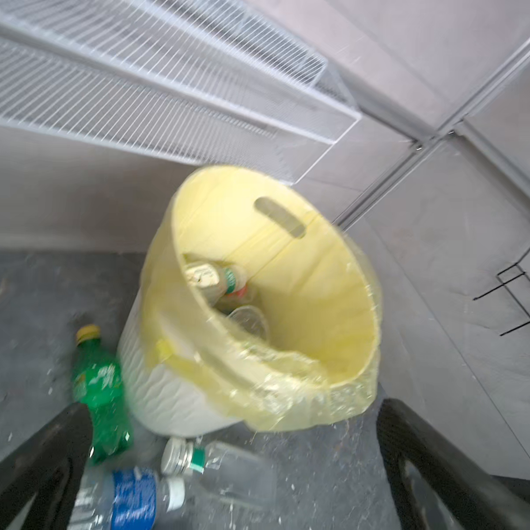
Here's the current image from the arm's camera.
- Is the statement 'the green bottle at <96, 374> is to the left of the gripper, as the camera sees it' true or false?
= true
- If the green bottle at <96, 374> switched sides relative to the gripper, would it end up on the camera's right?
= yes
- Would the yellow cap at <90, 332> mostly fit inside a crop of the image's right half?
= no
